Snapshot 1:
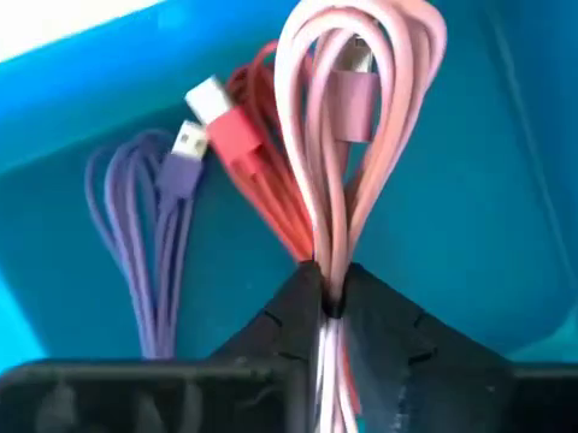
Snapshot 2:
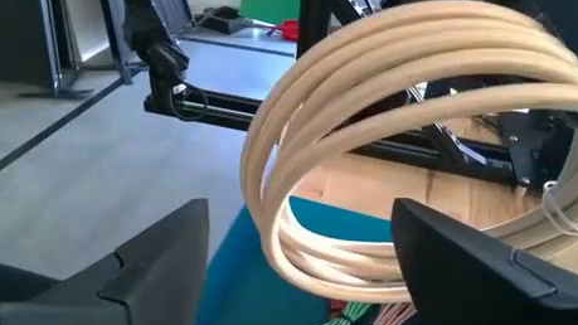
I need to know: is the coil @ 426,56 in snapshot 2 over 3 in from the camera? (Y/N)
Y.
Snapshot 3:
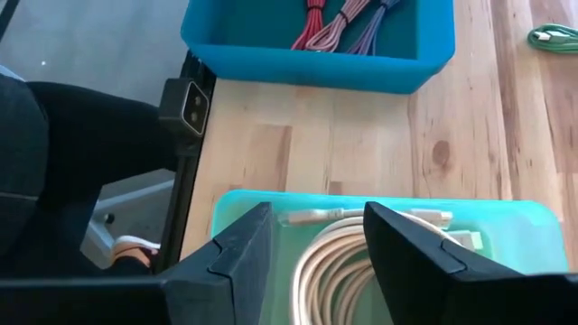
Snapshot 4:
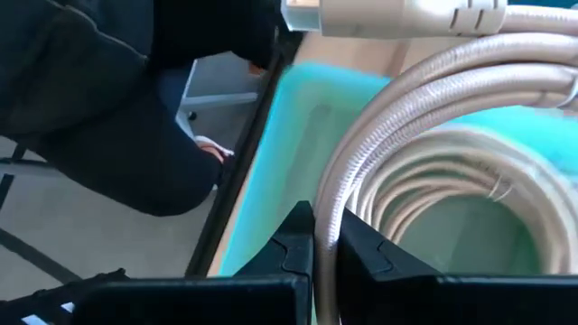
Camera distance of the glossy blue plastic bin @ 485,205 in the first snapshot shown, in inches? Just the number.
7.1
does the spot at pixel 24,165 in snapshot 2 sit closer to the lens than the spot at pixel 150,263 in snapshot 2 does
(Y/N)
N.
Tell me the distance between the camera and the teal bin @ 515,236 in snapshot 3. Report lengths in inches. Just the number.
10.0
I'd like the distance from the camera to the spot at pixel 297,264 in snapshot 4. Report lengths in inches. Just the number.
2.5
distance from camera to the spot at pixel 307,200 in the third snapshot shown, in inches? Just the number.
9.6
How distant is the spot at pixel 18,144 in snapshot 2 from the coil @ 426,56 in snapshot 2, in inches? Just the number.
97.0
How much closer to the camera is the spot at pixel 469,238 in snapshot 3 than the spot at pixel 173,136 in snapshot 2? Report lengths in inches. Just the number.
75.8
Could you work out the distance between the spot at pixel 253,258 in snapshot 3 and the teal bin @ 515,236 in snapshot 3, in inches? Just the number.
10.8
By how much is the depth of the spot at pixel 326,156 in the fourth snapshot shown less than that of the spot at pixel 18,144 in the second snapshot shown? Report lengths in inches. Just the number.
71.9
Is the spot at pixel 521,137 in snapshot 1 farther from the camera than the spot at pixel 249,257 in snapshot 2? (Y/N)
N.
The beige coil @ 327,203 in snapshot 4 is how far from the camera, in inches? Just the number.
3.3
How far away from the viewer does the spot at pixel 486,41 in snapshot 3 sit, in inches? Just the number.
13.2
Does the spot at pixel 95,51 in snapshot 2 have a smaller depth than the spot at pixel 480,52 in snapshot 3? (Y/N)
N.
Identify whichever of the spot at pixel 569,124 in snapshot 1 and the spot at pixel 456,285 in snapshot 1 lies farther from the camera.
spot at pixel 456,285 in snapshot 1
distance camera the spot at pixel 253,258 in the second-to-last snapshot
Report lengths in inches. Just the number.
3.0
